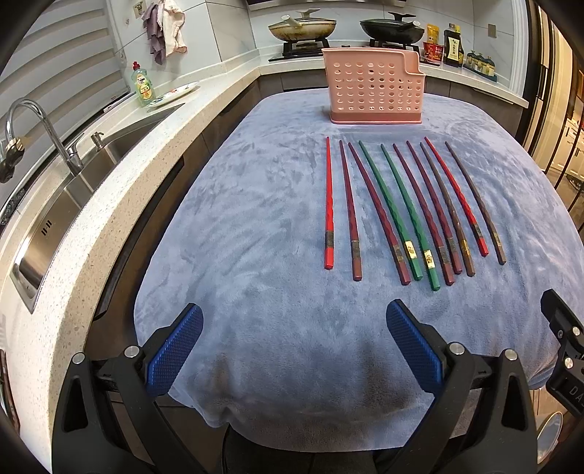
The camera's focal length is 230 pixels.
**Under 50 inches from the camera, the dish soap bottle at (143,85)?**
yes

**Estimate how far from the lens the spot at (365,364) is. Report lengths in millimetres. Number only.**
141

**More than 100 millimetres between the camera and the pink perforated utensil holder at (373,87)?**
yes

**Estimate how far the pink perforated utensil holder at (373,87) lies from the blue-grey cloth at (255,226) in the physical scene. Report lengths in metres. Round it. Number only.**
0.31

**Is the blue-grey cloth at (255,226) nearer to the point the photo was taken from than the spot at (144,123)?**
yes

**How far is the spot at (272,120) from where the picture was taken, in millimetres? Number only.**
429

